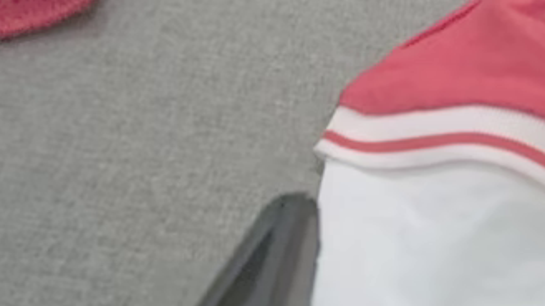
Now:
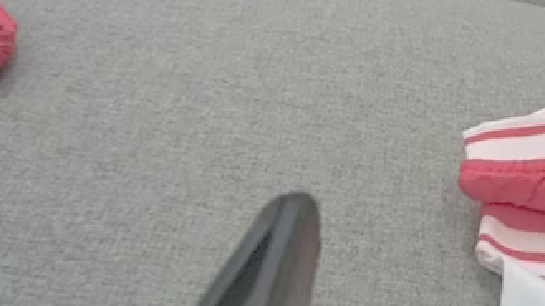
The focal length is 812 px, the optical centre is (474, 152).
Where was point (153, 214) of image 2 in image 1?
[261, 178]
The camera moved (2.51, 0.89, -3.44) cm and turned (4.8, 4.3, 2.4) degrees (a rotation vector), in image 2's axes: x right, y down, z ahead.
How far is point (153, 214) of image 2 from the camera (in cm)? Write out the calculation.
In image 1: (261, 178)
Lens distortion: small
Corrected for the turn = (261, 178) rotated by (-4.8, -4.3, -2.4) degrees = (195, 258)
Disparity in y = 258 - 214 = 44 px
Pixels from centre = 258 - 152 = 106 px
Depth = (focal length * move down - pixels from centre * move ahead) / disparity = (812 * 0.89 - 106 * (-3.44)) / 44 = (722.68 - (-364.64)) / 44 = 1087.32 / 44 = 24.7 cm
